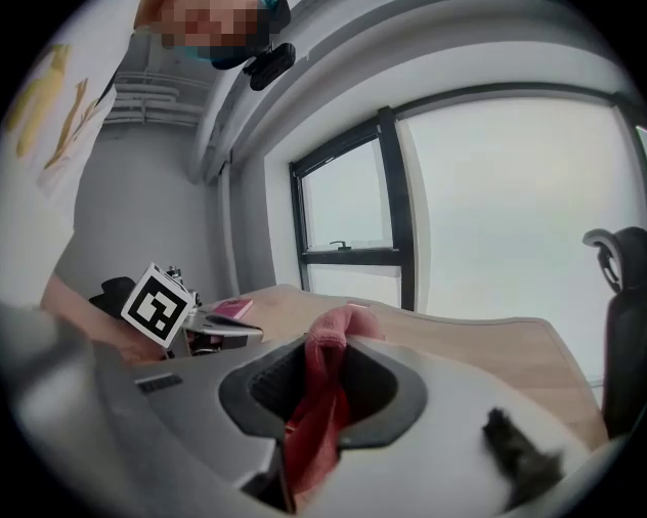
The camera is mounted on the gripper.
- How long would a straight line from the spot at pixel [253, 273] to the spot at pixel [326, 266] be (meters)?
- I get 0.841 meters.
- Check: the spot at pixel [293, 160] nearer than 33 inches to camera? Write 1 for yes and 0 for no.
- 0
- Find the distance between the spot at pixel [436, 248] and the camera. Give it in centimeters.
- About 72.7 centimeters.
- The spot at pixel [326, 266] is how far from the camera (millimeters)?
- The camera is 1310 millimeters from the spot at pixel [326, 266].
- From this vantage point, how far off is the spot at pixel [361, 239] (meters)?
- Roughly 1.060 meters.
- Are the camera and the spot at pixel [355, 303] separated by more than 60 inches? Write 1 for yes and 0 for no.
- 0
